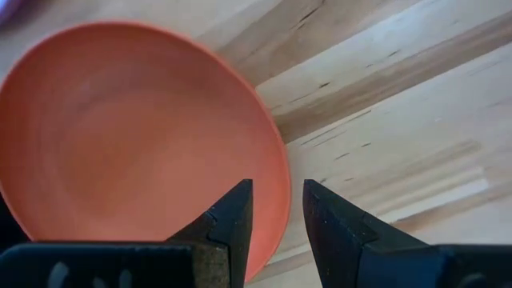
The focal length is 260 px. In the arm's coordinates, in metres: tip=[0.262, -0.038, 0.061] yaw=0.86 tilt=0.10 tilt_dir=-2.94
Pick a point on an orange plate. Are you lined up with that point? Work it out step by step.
Orange plate: pixel (138, 127)
Going straight down, the gripper lands at: (281, 157)
Gap right in the picture ≈ -0.101 m
Gap up in the picture ≈ 0.010 m
Picture right, in the arm's axes = (cos(yaw), sin(yaw)) = (cos(0.86), sin(0.86)) = (0.652, 0.758)
Picture up, in the arm's axes = (-sin(yaw), cos(yaw)) = (-0.758, 0.652)
Move = gap right × picture right + gap up × picture up = -0.101 × (0.652, 0.758) + 0.010 × (-0.758, 0.652) = (-0.073, -0.070) m
Goal = tip + move = (0.262, -0.038) + (-0.073, -0.070) = (0.189, -0.108) m
Distance to move = √((-0.073)² + (-0.070)²) = 0.101 m
Lined up (within 0.02 m)? 0.101 ≥ 0.02, so no
